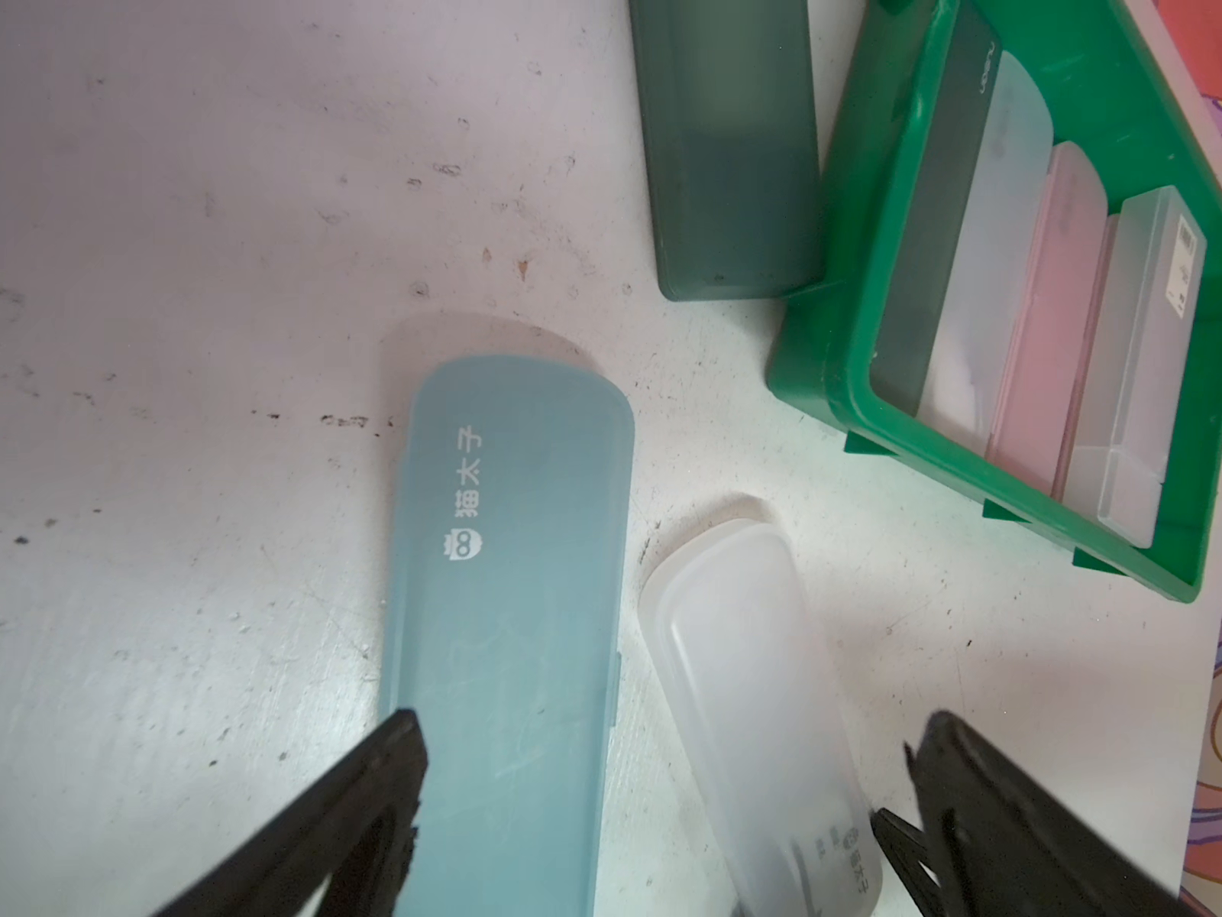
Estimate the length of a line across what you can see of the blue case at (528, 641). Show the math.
True span ≈ 7.4 cm
Edges: (386, 632), (616, 647)
Apparent span = √((616 − 386)² + (647 − 632)²) = 230 px
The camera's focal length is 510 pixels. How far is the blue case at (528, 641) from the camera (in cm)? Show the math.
Depth = focal length × true span / apparent span = 510 × 7.4 / 230 = 16.4 cm
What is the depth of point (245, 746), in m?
0.15
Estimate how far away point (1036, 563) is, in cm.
36.1
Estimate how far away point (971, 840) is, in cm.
8.0
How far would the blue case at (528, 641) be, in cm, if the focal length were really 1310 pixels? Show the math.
Depth = focal length × true span / apparent span = 1310 × 7.4 / 230 = 42.1 cm
